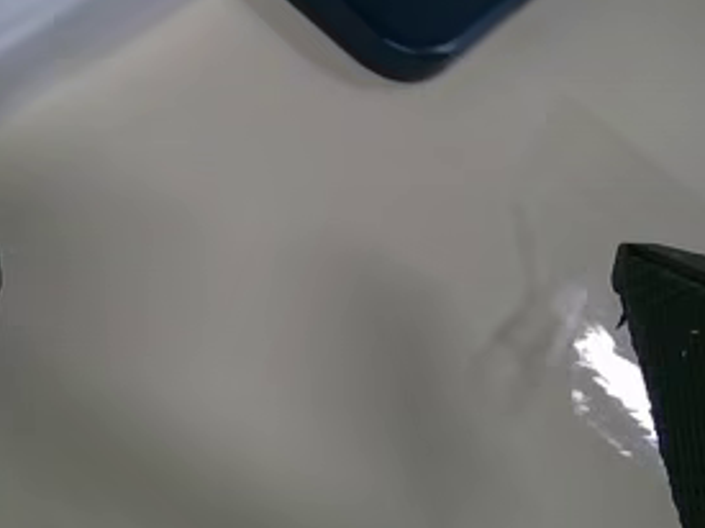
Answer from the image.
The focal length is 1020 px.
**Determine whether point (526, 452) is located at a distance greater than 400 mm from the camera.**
no

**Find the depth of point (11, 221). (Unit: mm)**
136 mm

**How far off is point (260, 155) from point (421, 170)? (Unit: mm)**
28 mm

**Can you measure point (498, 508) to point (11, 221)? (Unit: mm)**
78 mm

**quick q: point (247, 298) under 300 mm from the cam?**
yes

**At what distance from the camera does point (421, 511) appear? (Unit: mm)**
140 mm

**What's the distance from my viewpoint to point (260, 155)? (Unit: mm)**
160 mm

